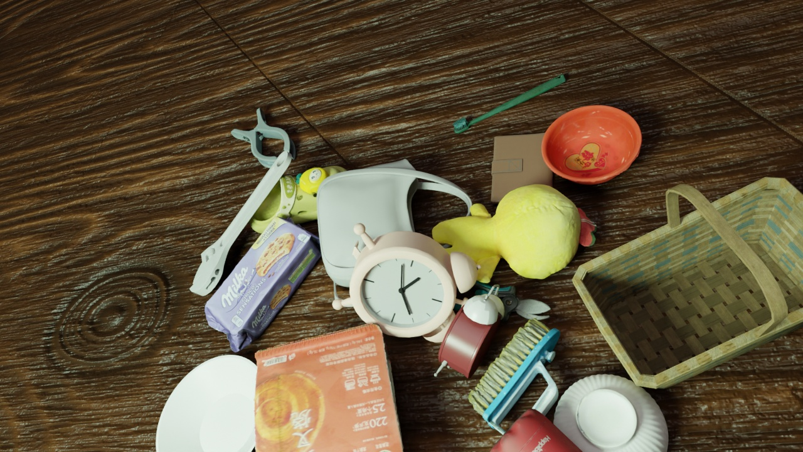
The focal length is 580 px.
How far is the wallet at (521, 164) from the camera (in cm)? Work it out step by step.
Opposite edges: (497, 136), (497, 202)
Real span across the view ~ 9.7 cm
Span in the image = 202 - 136 = 66 px
Distance from the camera = focal length * real span / span in the image = 580 * 9.7 / 66 = 85.2 cm
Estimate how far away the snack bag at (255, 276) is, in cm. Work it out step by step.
Opposite edges: (316, 236), (230, 345)
Real span across the view ~ 21.1 cm
Span in the image = sqrt((316 - 230)**2 + (345 - 236)**2) = 139 px
Distance from the camera = focal length * real span / span in the image = 580 * 21.1 / 139 = 88.0 cm
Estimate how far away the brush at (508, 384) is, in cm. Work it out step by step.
Opposite edges: (560, 332), (487, 422)
Real span across the view ~ 13.3 cm
Span in the image = sqrt((560 - 487)**2 + (422 - 332)**2) = 116 px
Distance from the camera = focal length * real span / span in the image = 580 * 13.3 / 116 = 66.5 cm
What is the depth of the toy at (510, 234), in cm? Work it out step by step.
Opposite edges: (447, 250), (574, 204)
Real span across the view ~ 17.5 cm
Span in the image = sqrt((574 - 447)**2 + (250 - 204)**2) = 135 px
Distance from the camera = focal length * real span / span in the image = 580 * 17.5 / 135 = 75.2 cm
